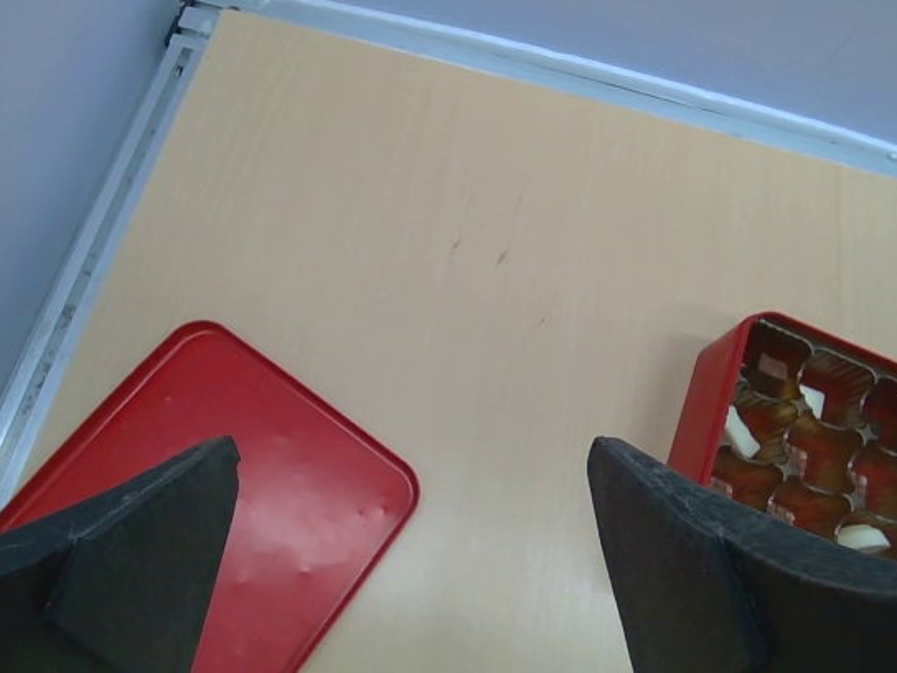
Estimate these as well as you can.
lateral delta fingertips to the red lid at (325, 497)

6.2 cm to the left.

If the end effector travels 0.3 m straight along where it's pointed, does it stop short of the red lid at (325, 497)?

No.

